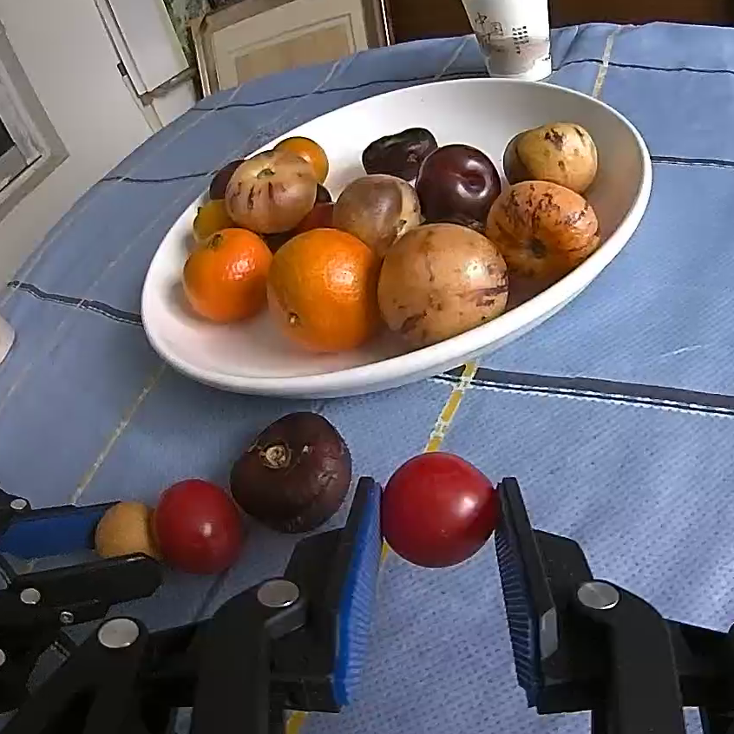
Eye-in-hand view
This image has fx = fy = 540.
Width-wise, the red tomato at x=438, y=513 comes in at 0.026 m.
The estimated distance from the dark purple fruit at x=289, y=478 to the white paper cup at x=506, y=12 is 0.360 m.
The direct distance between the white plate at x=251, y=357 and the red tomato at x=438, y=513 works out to 0.136 m.
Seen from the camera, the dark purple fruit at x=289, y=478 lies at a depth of 0.161 m.
